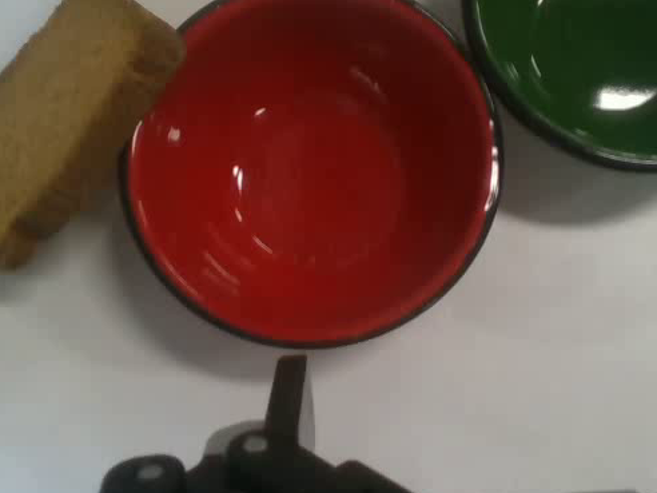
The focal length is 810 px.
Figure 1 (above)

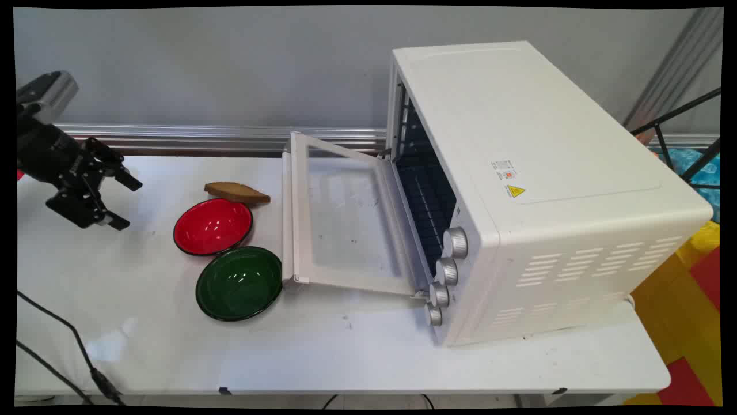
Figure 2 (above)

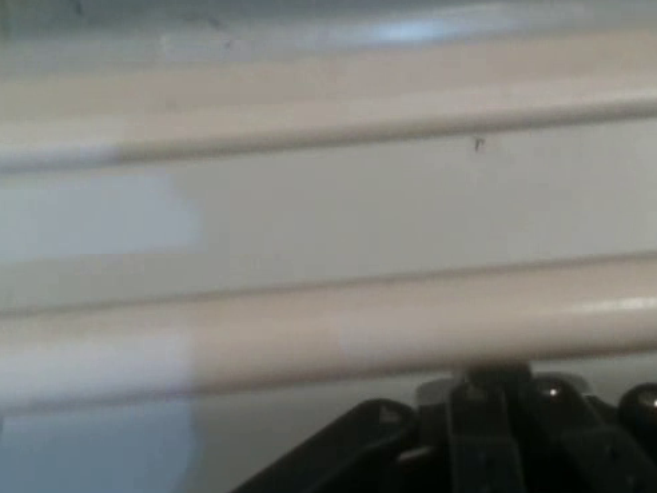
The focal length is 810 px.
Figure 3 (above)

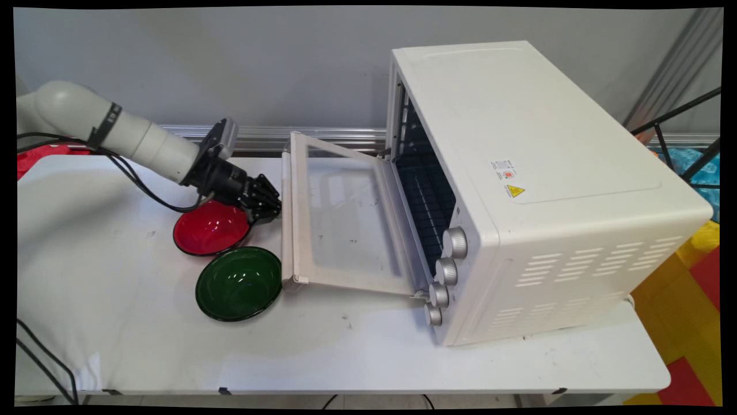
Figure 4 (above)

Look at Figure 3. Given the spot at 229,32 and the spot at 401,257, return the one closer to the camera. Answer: spot at 401,257
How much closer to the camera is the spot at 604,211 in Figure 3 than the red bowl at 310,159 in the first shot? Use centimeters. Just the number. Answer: 7.1
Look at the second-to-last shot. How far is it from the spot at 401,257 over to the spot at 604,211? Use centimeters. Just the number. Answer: 7.9
